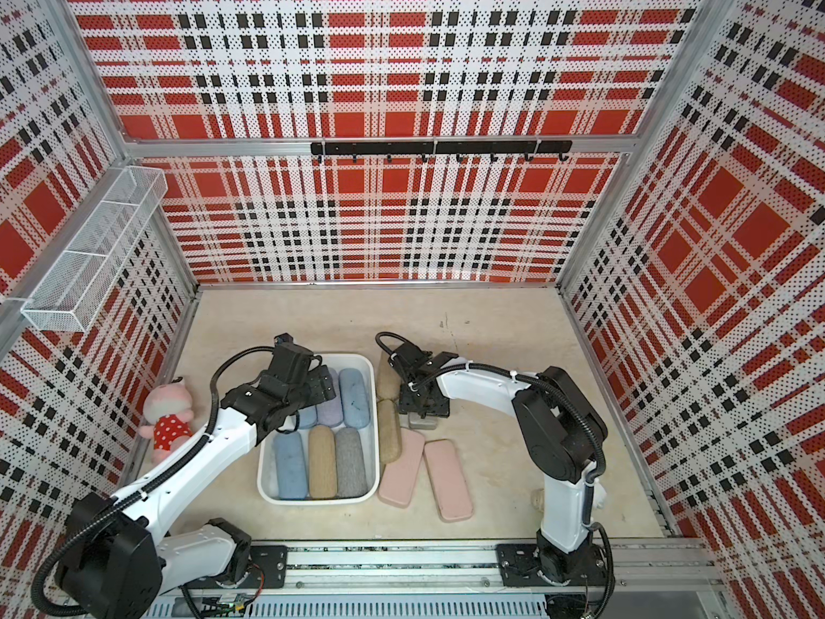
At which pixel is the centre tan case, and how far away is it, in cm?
(322, 463), 84.4 cm
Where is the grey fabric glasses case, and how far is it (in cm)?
(351, 482), 81.8 cm
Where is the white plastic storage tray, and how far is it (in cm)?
(369, 363), 96.5 cm
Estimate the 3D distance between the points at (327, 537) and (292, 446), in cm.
20.1
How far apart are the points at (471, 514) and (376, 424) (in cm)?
26.2
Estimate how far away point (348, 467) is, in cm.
83.4
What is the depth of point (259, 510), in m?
0.824
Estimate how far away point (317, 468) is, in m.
0.843
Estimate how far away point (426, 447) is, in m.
0.874
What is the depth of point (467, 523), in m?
0.801
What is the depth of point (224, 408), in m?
0.555
